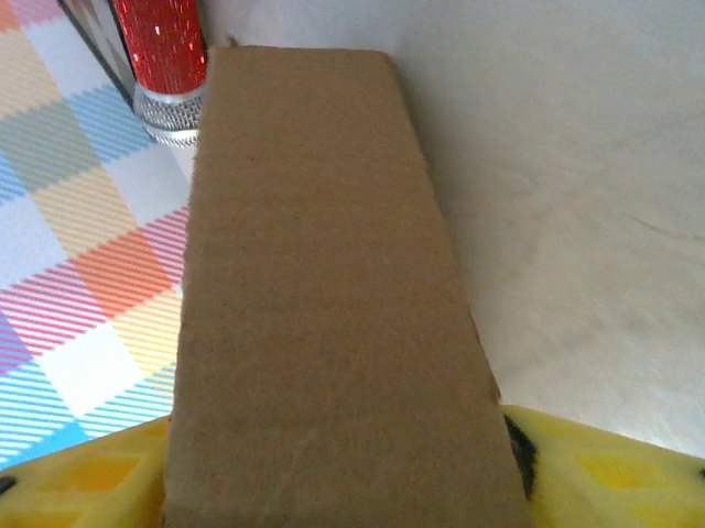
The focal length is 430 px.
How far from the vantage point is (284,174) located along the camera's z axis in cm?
9.3

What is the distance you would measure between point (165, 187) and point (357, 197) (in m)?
0.537

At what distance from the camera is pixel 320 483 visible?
2.37 inches

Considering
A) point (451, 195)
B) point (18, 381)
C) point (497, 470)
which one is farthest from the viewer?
point (18, 381)

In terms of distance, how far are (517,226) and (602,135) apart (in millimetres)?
37

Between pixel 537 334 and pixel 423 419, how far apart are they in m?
0.088

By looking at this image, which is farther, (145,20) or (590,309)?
(145,20)

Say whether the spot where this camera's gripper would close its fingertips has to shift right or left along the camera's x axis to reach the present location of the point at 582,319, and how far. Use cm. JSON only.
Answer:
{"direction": "right", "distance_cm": 6.4}

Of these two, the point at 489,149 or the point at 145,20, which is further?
the point at 145,20

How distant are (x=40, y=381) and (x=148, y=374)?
116mm

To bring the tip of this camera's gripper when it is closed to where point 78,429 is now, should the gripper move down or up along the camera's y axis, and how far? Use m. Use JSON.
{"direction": "down", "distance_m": 0.164}

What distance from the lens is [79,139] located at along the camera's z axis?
52.4 centimetres

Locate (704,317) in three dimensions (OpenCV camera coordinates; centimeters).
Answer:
(7.7, 1.1, 9.2)

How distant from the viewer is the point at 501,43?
10.0cm

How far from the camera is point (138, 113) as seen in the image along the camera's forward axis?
10.02 inches

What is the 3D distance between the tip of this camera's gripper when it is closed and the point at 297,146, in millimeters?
64

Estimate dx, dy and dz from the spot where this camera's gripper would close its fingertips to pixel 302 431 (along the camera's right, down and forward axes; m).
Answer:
(-0.008, -0.010, -0.029)

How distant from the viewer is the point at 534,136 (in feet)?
0.343

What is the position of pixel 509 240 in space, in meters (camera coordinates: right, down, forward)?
(0.048, -0.008, 0.129)

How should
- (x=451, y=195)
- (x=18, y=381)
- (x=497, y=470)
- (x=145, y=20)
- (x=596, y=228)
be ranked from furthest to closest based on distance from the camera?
(x=18, y=381) → (x=145, y=20) → (x=451, y=195) → (x=596, y=228) → (x=497, y=470)

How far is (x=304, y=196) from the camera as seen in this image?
0.295ft

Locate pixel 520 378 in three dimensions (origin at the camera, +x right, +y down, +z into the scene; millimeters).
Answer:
(64, 42, 159)

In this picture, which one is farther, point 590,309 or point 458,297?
point 590,309

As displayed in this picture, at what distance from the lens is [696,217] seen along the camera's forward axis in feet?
0.276

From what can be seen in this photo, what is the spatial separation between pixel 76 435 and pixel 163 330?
15.6 cm

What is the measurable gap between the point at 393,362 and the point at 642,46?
2.85 inches

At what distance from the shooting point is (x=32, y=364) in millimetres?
501
